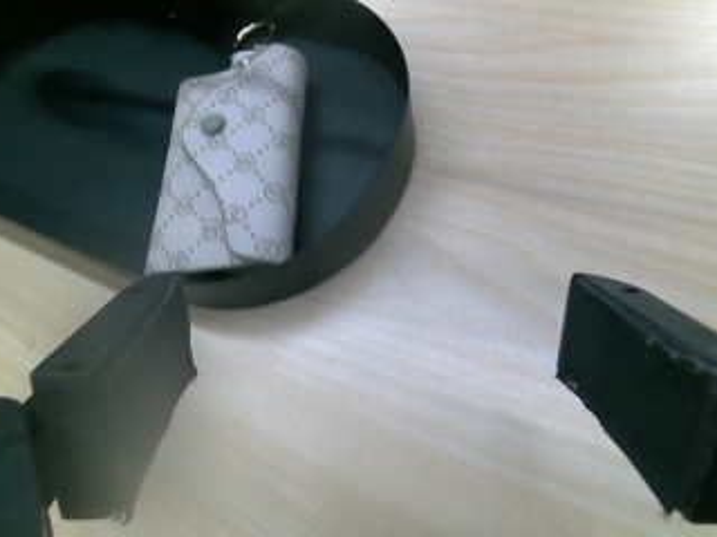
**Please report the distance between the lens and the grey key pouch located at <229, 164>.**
7.4 inches

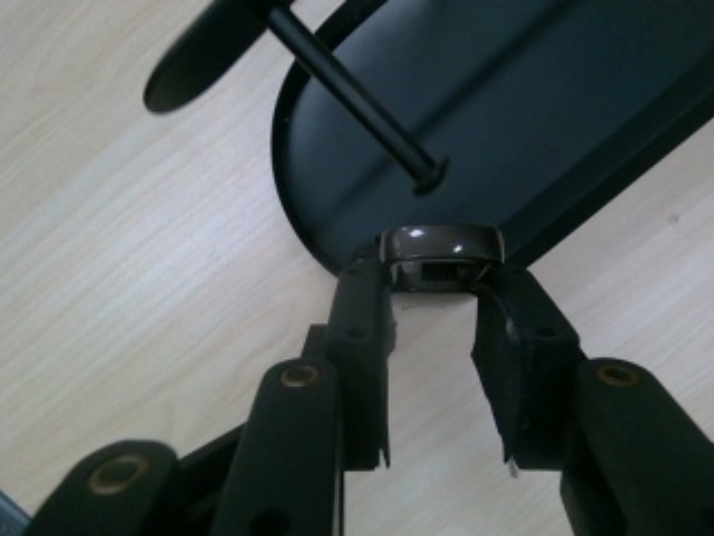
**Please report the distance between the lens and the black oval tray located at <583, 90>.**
9.9 inches

